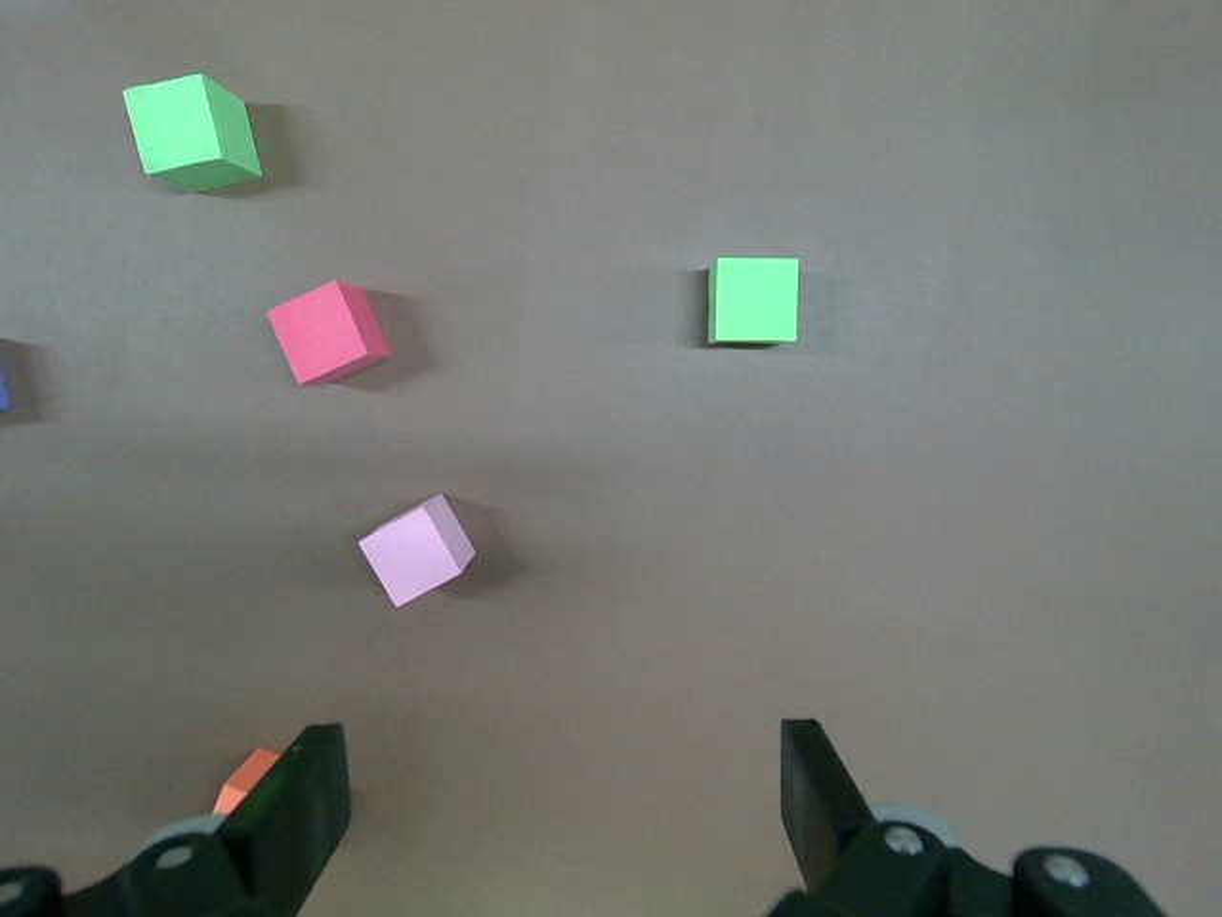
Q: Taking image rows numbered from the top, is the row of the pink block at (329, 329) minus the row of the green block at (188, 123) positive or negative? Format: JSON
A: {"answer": "positive"}
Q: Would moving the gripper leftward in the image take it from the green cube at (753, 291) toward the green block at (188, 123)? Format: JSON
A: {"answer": "yes"}
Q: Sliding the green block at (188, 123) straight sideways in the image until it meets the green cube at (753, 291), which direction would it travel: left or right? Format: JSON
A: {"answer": "right"}
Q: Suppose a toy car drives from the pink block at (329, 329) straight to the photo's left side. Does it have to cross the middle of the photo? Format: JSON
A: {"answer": "no"}
